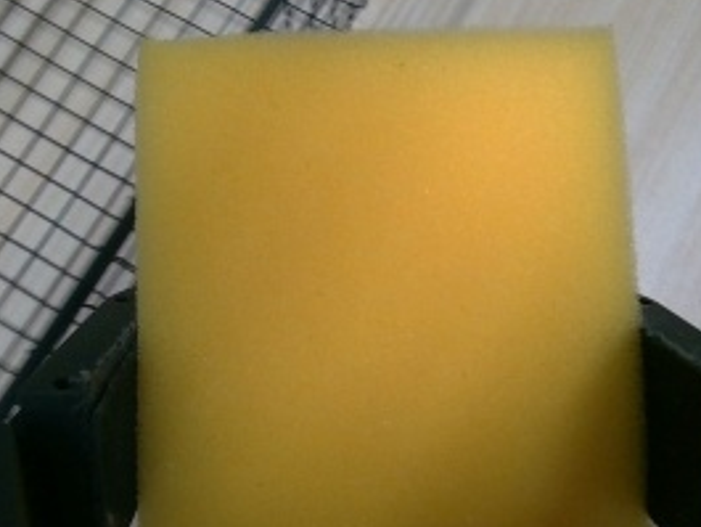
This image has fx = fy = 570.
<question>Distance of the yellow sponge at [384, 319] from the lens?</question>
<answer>Approx. 75 mm.</answer>
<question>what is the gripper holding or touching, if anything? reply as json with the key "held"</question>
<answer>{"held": "yellow sponge"}</answer>
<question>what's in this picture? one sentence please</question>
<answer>a yellow foam sponge fills most of the view between two dark gripper jaws, with a black wire grid on a pale surface behind it.</answer>
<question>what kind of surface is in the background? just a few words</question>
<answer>a pale, wood-look surface</answer>
